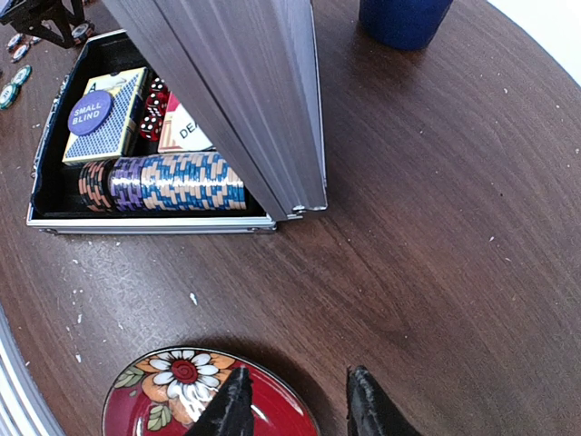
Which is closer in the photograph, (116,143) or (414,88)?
(116,143)

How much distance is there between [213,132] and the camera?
85 millimetres

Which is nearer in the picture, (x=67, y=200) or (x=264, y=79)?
(x=264, y=79)

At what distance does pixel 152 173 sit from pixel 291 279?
4.56 inches

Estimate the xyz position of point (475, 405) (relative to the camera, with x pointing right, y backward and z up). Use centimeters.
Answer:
(13.8, -17.6, -14.5)

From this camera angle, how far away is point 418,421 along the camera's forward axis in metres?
0.175

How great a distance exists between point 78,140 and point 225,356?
20.8 cm

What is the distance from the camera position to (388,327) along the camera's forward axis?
0.196m

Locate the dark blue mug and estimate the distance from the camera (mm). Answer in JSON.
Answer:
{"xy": [404, 18], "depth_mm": 223}

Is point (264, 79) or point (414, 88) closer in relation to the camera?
point (264, 79)

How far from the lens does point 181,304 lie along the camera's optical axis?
20.0 centimetres

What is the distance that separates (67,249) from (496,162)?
1.247 feet

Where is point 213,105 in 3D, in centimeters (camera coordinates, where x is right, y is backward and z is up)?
(-2.1, -7.3, 2.8)

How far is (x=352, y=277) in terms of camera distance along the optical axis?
8.12 inches

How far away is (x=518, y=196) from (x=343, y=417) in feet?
0.758

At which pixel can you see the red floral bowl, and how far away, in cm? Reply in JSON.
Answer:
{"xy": [163, 391], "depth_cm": 17.5}

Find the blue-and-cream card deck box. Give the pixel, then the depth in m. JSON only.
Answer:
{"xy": [116, 130], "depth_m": 0.211}

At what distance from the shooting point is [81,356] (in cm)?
18.5

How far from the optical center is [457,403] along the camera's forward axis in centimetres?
17.8

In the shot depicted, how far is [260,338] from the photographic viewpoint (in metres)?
0.194
